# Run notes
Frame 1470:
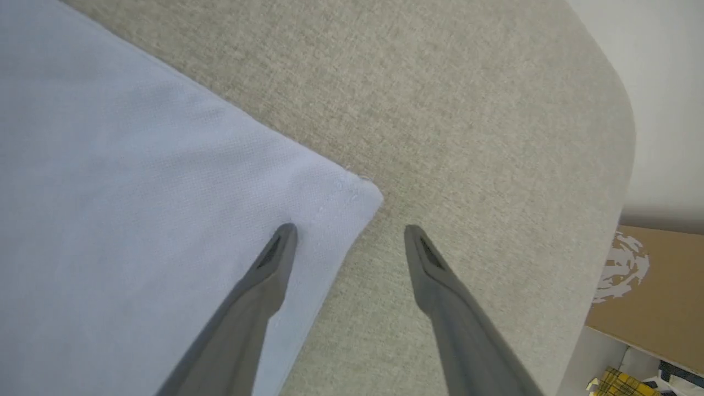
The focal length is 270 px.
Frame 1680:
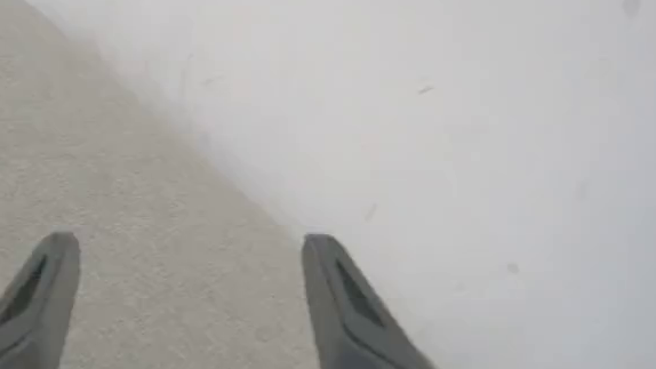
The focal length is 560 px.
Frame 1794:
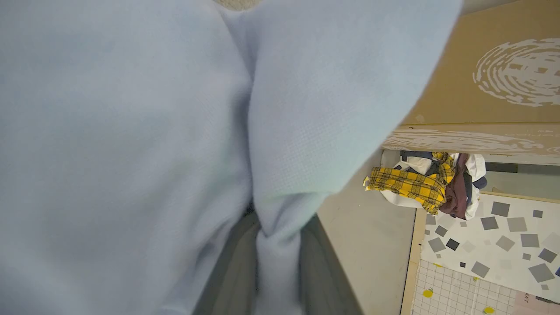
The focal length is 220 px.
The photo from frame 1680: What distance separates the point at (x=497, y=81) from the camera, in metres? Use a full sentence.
The camera is separated from the point at (x=497, y=81) by 0.489 m.

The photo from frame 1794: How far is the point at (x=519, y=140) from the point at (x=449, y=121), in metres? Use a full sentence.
The direct distance between the point at (x=519, y=140) and the point at (x=449, y=121) works out to 0.204 m.

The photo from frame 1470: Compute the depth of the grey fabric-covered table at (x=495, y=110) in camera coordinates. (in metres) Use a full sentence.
The distance between the lens and the grey fabric-covered table at (x=495, y=110) is 0.153 m.

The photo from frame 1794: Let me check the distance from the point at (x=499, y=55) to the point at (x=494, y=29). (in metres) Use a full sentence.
The direct distance between the point at (x=499, y=55) and the point at (x=494, y=29) works out to 0.059 m.

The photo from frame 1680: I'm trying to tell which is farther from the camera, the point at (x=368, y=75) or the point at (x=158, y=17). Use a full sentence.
Of the two, the point at (x=368, y=75) and the point at (x=158, y=17), the farther is the point at (x=158, y=17).

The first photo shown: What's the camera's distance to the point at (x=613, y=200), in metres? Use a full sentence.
The range from the camera to the point at (x=613, y=200) is 0.216 m.

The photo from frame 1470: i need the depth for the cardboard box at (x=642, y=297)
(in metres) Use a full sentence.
The estimated depth of the cardboard box at (x=642, y=297) from the camera is 0.499 m.

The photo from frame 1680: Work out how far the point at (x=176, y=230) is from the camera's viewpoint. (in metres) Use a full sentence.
The depth of the point at (x=176, y=230) is 0.396 m.

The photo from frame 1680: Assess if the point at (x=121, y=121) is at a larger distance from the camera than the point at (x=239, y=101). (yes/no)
no

